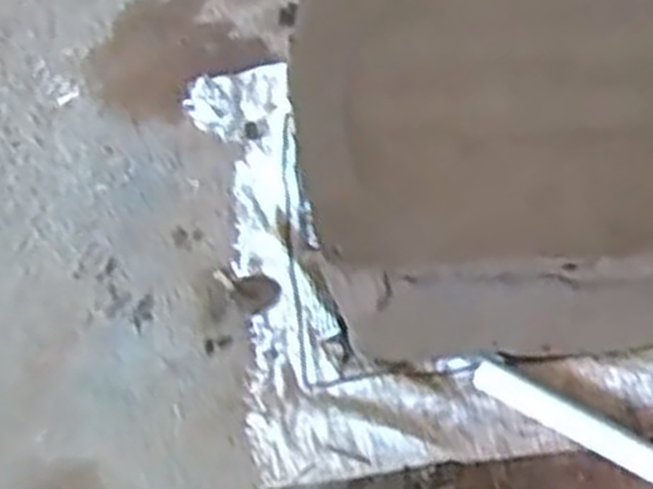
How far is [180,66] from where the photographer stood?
0.973 meters

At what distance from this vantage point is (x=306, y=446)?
2.417 feet

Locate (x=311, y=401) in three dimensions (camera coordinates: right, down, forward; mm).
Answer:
(-10, 118, 748)

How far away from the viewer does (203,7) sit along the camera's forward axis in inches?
40.25

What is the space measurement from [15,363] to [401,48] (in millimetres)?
403

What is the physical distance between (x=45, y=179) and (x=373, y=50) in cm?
38.0

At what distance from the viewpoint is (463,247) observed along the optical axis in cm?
62.1

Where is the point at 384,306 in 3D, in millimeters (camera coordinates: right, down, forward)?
(40, 42, 672)

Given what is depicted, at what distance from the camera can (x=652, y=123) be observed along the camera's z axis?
664mm

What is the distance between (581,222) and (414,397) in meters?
0.210

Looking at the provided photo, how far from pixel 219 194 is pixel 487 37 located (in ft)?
0.988

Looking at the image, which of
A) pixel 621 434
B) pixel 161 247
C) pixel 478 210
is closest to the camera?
pixel 478 210

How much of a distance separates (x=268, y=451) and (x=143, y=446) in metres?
0.102

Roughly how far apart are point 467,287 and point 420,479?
0.160 m

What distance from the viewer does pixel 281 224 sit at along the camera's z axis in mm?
853

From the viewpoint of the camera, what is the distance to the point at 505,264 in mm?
629

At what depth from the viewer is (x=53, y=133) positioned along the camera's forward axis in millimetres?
940

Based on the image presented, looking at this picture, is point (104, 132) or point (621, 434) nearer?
point (621, 434)

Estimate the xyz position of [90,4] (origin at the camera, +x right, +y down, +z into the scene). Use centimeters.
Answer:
(-24.8, -25.3, 102.9)

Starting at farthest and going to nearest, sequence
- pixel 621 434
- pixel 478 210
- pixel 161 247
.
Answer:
pixel 161 247 → pixel 621 434 → pixel 478 210

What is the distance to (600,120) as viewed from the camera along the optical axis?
663 millimetres

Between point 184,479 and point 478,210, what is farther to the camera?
point 184,479

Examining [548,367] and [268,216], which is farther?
[268,216]
